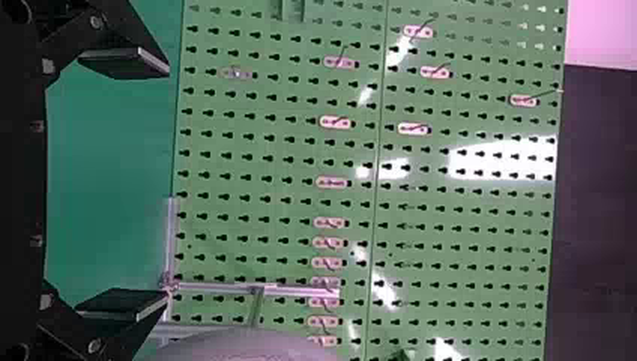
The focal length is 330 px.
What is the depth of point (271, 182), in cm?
80.0
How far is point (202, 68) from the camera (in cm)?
77.7
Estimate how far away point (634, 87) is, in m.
0.953
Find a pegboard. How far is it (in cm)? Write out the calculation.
Position in the image: (368, 116)
Opposite edges: (175, 180), (553, 180)
Size in pixels = 553 − 175 = 378 px
Physical size ≈ 99.1 cm
Distance from the camera = focal length × physical size ÷ size in pixels = 330 × 99.1 ÷ 378 = 86.5 cm
